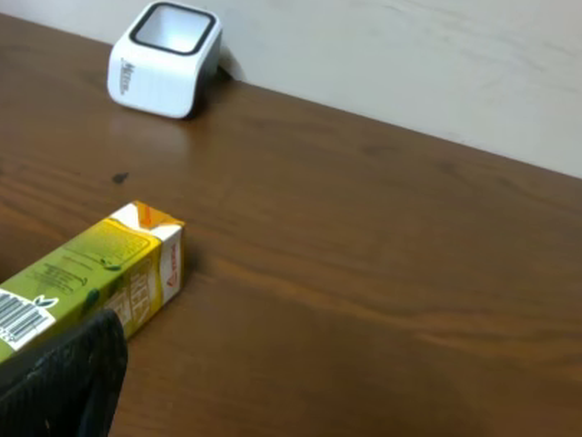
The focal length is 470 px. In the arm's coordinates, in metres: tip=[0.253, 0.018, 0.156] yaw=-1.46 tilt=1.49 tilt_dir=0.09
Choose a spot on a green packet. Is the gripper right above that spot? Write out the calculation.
Green packet: pixel (115, 270)
Going straight down, the gripper lands: below the picture
Gap right in the picture ≈ -0.098 m
Gap up in the picture ≈ 0.113 m
Picture right, in the arm's axes = (cos(yaw), sin(yaw)) = (cos(-1.46), sin(-1.46)) = (0.111, -0.994)
Picture up, in the arm's axes = (-sin(yaw), cos(yaw)) = (0.994, 0.111)
Move = gap right × picture right + gap up × picture up = -0.098 × (0.111, -0.994) + 0.113 × (0.994, 0.111) = (0.101, 0.110) m
New position = tip + move = (0.253, 0.018) + (0.101, 0.110) = (0.354, 0.128) m
Distance to move = √(0.101² + 0.110²) = 0.149 m
Lined up (within 0.02 m)? 0.149 ≥ 0.02, so no
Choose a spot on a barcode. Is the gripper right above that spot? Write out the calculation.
Barcode: pixel (3, 314)
Going straight down, the gripper lands: below the picture
Gap right in the picture ≈ -0.129 m
Gap up in the picture ≈ 0.076 m
Picture right, in the arm's axes = (cos(yaw), sin(yaw)) = (cos(-1.46), sin(-1.46)) = (0.111, -0.994)
Picture up, in the arm's axes = (-sin(yaw), cos(yaw)) = (0.994, 0.111)
Move = gap right × picture right + gap up × picture up = -0.129 × (0.111, -0.994) + 0.076 × (0.994, 0.111) = (0.061, 0.137) m
New position = tip + move = (0.253, 0.018) + (0.061, 0.137) = (0.314, 0.155) m
Distance to move = √(0.061² + 0.137²) = 0.150 m
Lined up (within 0.02 m)? 0.150 ≥ 0.02, so no
